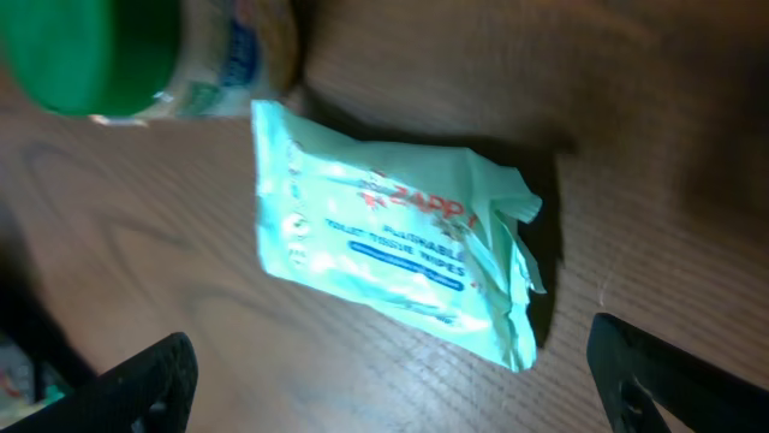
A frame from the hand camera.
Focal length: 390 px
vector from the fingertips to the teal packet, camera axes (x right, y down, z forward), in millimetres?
[3, -34, 45]

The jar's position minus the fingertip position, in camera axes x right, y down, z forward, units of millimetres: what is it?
[-72, -81, 19]

